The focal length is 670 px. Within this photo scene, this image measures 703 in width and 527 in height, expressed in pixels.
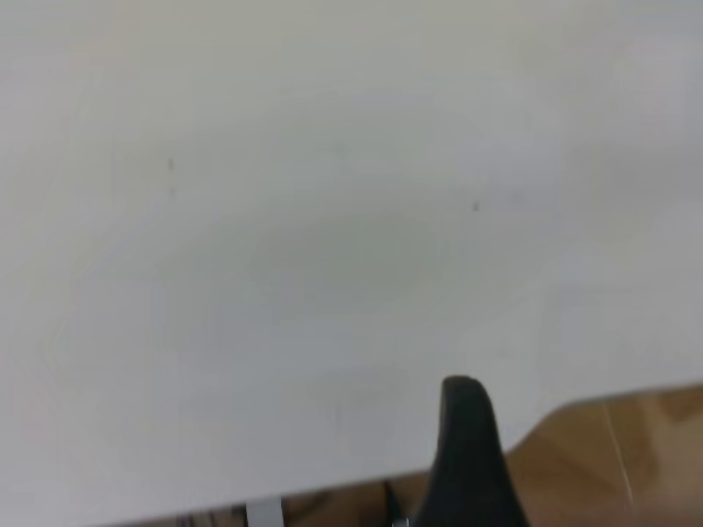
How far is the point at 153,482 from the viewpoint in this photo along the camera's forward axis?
15.53 inches

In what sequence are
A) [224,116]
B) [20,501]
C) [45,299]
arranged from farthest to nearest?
[224,116], [45,299], [20,501]

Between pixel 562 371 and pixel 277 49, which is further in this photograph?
pixel 277 49

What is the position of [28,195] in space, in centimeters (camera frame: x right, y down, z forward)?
(-22.4, -5.1, 46.0)

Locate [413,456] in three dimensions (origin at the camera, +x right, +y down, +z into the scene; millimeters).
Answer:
(32, 108, 394)

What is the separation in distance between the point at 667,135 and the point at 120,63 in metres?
0.386

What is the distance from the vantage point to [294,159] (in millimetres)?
461

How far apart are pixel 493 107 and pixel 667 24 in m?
0.141

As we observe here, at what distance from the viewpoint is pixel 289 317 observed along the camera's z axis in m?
0.425

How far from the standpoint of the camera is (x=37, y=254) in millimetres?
446

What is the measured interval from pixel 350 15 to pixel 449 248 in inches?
7.67

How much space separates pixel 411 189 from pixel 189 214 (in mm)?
149

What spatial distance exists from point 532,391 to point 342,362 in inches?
4.53

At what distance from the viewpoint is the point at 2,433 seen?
1.338 feet

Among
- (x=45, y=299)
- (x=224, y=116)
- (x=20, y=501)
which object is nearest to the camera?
(x=20, y=501)

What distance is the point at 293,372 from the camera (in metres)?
0.413

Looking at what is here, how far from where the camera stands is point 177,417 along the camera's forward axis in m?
0.406

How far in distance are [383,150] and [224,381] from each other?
0.186 meters

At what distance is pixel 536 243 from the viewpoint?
0.434 m

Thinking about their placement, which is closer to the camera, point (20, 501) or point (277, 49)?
point (20, 501)

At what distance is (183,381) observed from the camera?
0.414 metres

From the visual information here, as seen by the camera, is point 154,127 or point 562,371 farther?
point 154,127

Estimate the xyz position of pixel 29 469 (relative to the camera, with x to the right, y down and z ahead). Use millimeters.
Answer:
(-194, 117, 399)
